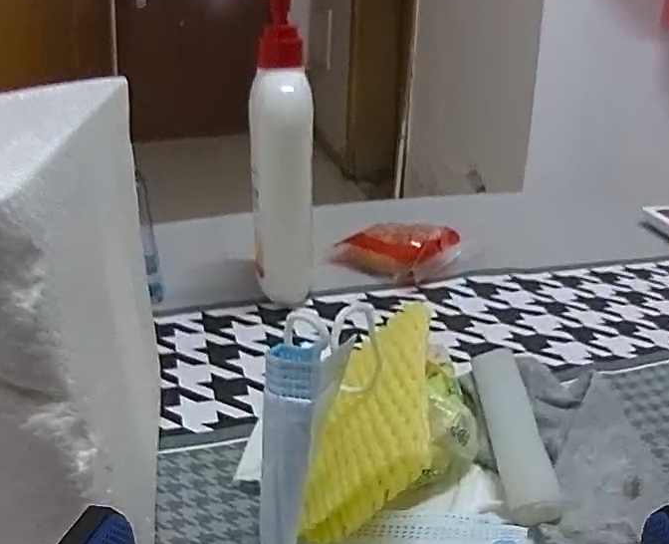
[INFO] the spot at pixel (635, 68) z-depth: 137.1 cm
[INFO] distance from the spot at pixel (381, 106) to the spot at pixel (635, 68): 160.1 cm
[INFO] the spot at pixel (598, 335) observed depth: 36.4 cm
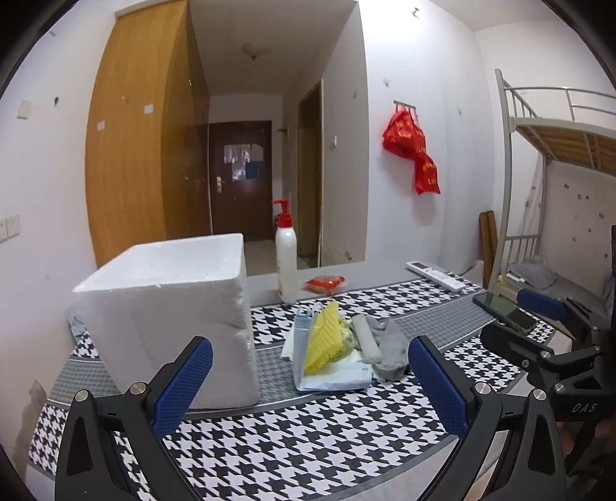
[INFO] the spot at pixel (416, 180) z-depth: 147.5 cm
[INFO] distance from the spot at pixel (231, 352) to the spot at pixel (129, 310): 10.4 cm
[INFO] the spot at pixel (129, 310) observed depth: 16.1 cm
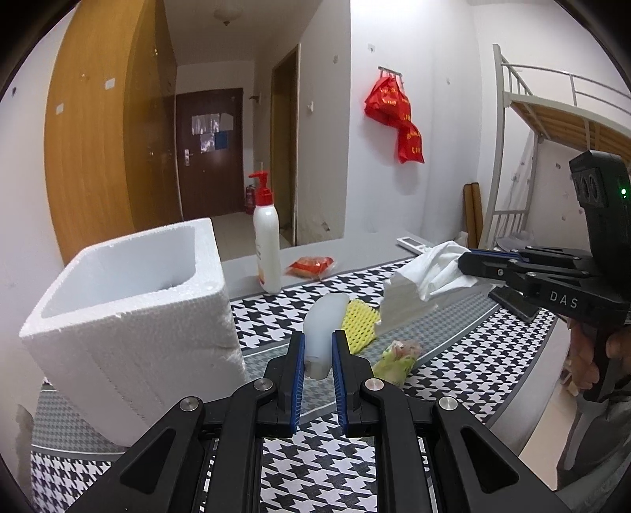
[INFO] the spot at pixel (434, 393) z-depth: 23.4 cm
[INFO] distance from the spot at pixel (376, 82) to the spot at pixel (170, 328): 163.9 cm
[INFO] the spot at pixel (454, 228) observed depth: 209.0 cm
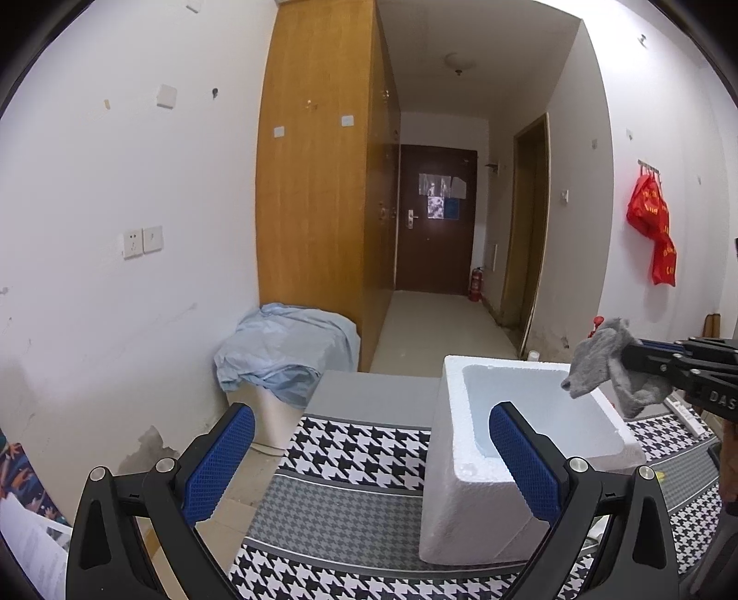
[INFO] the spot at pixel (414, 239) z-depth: 369.1 cm
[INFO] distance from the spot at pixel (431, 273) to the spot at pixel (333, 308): 261.8 cm
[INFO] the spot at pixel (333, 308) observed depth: 147.9 cm
